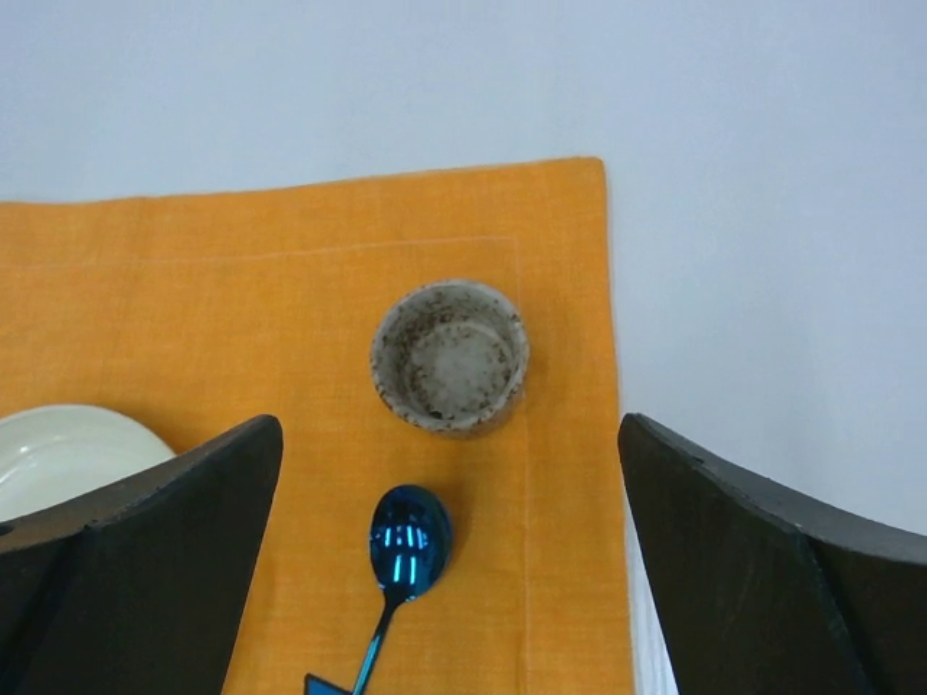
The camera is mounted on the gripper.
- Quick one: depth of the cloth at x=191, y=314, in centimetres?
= 32.7
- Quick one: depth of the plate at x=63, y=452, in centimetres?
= 29.6
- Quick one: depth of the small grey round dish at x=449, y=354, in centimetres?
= 29.0
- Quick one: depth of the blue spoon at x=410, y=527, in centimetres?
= 24.2
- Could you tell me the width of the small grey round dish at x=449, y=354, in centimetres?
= 7.1
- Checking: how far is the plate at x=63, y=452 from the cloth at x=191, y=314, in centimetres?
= 9.7
